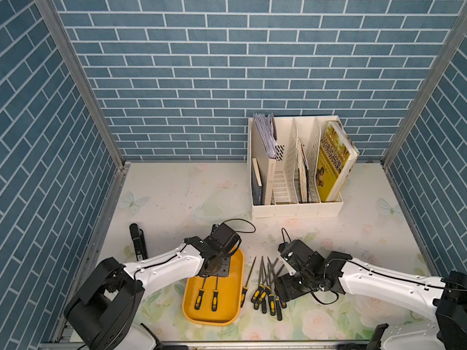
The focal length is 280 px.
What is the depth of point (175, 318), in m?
0.83
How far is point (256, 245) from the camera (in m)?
0.98
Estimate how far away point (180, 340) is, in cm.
79.0
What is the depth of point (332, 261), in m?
0.62
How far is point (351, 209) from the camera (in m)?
1.08
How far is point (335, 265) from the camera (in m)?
0.61
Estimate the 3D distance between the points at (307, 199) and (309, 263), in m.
0.43
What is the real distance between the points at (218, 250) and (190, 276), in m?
0.10
